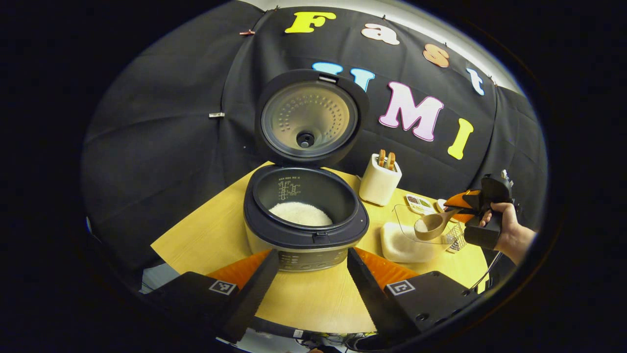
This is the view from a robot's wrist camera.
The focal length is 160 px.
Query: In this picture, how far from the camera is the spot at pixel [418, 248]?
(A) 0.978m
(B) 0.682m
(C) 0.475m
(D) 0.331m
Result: (D)
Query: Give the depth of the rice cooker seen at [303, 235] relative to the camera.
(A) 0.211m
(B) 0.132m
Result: (A)
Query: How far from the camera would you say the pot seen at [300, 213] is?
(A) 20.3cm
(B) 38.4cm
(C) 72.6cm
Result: (B)
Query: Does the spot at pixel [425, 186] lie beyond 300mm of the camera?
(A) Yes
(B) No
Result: (A)
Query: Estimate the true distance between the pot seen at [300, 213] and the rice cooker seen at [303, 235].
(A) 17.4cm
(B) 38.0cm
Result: (A)
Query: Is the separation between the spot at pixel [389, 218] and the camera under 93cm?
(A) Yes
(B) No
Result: (A)
